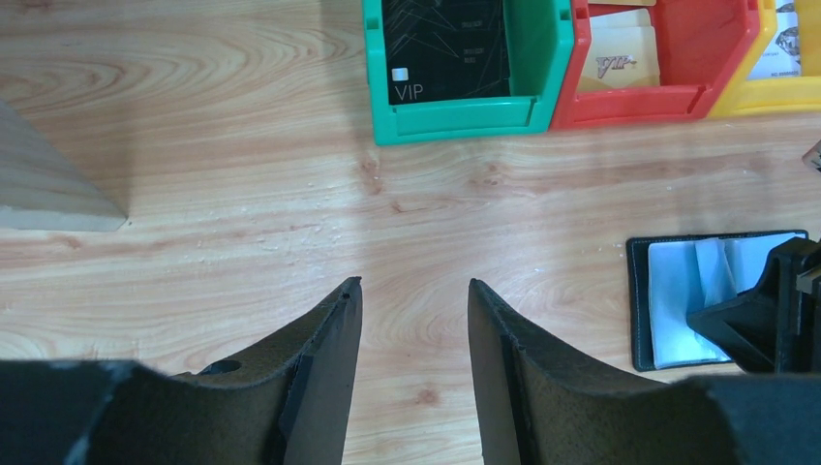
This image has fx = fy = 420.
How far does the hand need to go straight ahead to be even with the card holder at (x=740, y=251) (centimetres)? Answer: Approximately 11.8 centimetres.
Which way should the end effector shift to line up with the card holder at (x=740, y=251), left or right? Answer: Right.
